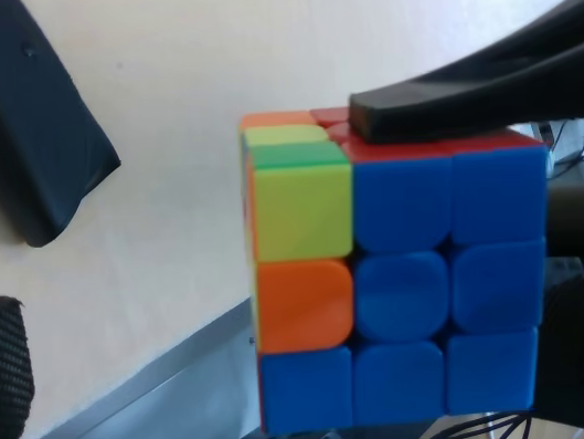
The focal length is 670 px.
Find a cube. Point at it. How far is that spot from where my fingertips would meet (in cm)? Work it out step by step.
Where the fingertips would meet: at (305, 336), depth: about 12.0 cm
Cube: at (414, 289), depth: about 13.0 cm
Forward = object depth - fingertip depth = 13.0 - 12.0 = 1.0 cm
Right of the fingertips: about 2.1 cm
Down from the fingertips: about -0.7 cm
Distance = sqrt(forward^2 + right^2 + down^2) = sqrt(1.0^2 + 2.1^2 + (-0.7)^2) = 2.4 cm
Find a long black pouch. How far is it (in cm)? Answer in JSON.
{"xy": [17, 101], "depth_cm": 33.8}
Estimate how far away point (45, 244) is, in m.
0.36
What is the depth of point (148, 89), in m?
0.43
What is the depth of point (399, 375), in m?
0.14
